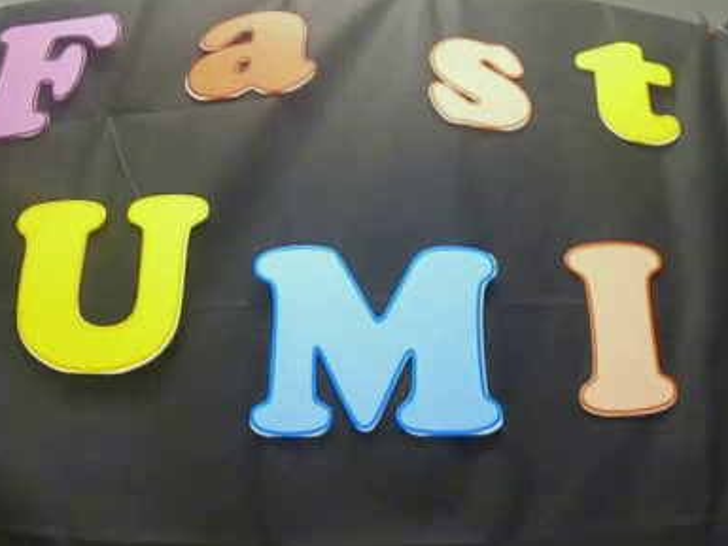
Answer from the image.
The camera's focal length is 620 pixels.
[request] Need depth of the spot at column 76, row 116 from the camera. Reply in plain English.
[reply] In camera coordinates, the spot at column 76, row 116 has a depth of 98.0 cm.
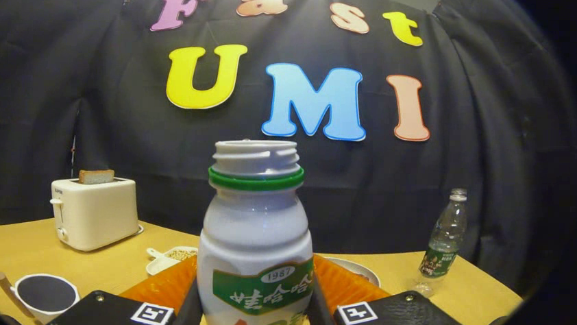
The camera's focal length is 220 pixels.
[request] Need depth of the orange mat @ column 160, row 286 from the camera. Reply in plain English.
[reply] In camera coordinates, the orange mat @ column 160, row 286 has a depth of 8.2 cm.
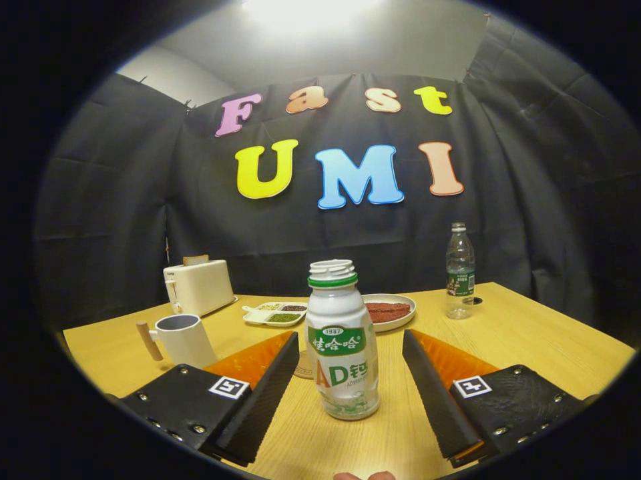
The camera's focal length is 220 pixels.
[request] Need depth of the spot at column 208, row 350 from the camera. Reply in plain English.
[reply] In camera coordinates, the spot at column 208, row 350 has a depth of 24.5 cm.
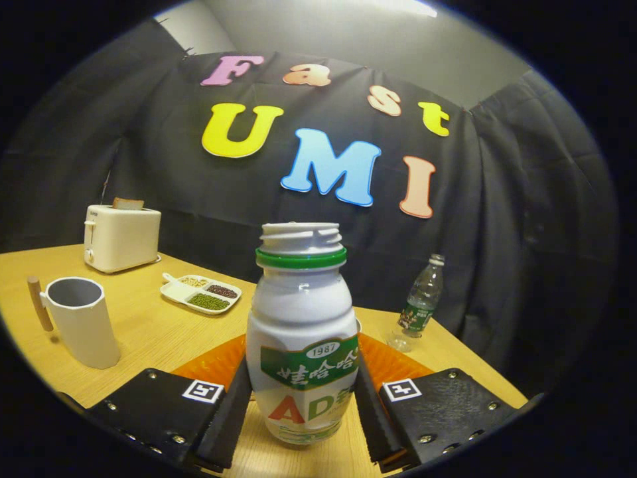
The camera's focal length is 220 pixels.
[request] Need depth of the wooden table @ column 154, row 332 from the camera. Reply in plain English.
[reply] In camera coordinates, the wooden table @ column 154, row 332 has a depth of 21.7 cm.
